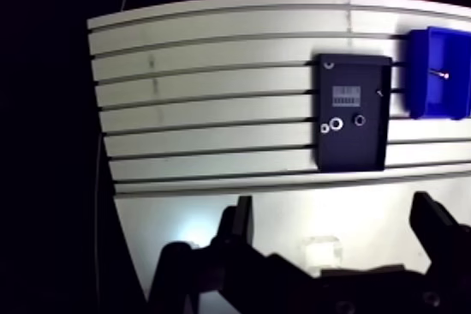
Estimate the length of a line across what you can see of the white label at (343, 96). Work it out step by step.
Real span ≈ 5.0 cm
Opposite edges: (332, 96), (360, 96)
Span in the image = 360 − 332 = 28 px
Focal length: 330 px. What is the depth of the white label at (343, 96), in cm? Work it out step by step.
Depth = focal length × real span ÷ span in the image = 330 × 5.0 ÷ 28 = 58.9 cm
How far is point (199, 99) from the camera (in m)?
0.56
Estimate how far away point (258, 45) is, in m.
0.53
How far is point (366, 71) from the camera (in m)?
0.55
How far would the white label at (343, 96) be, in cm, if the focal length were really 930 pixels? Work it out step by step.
Depth = focal length × real span ÷ span in the image = 930 × 5.0 ÷ 28 = 166.1 cm
